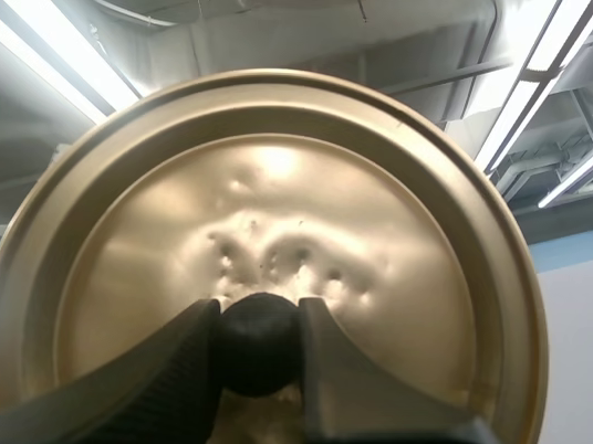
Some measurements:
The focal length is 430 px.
Q1. hey which is further back, point 583,71 or point 333,45
A1. point 583,71

Q2. hey which is further back, point 533,151 or point 437,64
A2. point 533,151

Q3. Camera-to-point 433,55 range? (Unit: feet)
A3. 6.5

Q4. What's the depth to point 141,86? (Unit: feet)
A4. 6.7

Q5. What's the camera's distance to point 124,59? (Unit: feet)
A5. 6.5

Q6. how far is it point 333,45 to point 433,55
(Unit: feet)
A6. 1.6

